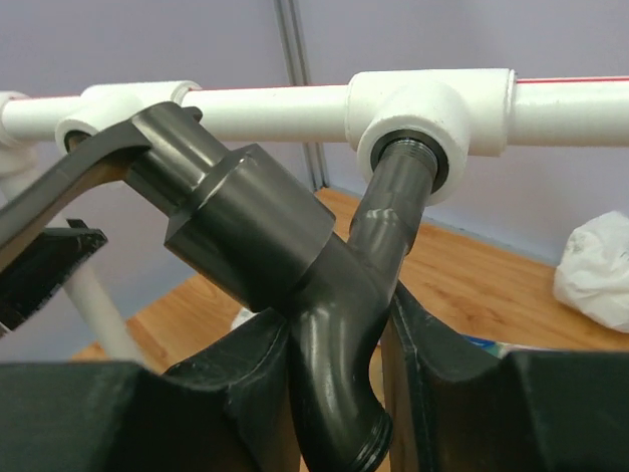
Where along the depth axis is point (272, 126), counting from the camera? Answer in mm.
It's 191 millimeters away.
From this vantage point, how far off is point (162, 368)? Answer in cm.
It's 59 centimeters away.
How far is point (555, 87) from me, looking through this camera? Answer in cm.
Roughly 14 centimeters.
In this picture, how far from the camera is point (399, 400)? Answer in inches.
It's about 3 inches away.
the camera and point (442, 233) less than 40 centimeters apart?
no
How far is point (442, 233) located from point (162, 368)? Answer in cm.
About 47 centimeters apart.
